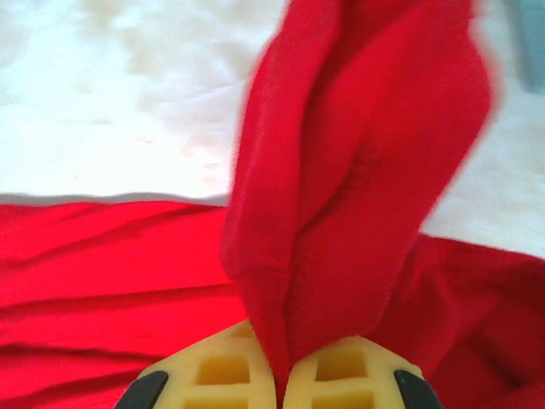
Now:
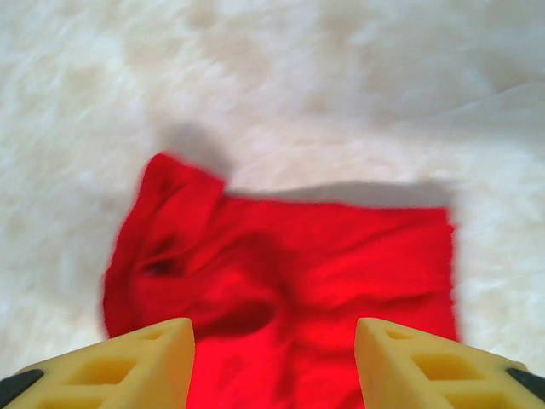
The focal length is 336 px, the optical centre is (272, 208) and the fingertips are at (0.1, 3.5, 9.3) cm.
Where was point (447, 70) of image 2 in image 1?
[201, 58]
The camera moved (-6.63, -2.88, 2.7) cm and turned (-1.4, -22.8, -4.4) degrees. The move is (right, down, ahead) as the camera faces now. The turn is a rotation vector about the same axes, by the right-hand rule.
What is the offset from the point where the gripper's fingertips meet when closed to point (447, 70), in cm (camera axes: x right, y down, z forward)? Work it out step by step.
Same point in image 1: (201, 58)
Lens distortion: small
With the camera's turn undone = (201, 58) rotated by (1.4, 22.8, 4.4) degrees = (349, 48)
Disparity in x = 349 - 447 = -98 px
Pixels from centre = 349 - 272 = 77 px
Depth = (focal length × move right - pixels from centre × move ahead) / disparity = (336 × (-6.63) - 77 × 2.7) / (-98) = (-2227.68 - 207.9) / (-98) = -2435.58 / (-98) = 24.9 cm
Right of the camera ≈ 13.1 cm
Down from the camera ≈ -10.3 cm
From the fingertips = (right, down, depth) - fingertips = (13.1, -10.3, 24.9) - (0.1, 3.5, 9.3) = (13.0, -13.8, 15.6) cm
Would the fingertips close on that exact spot? no
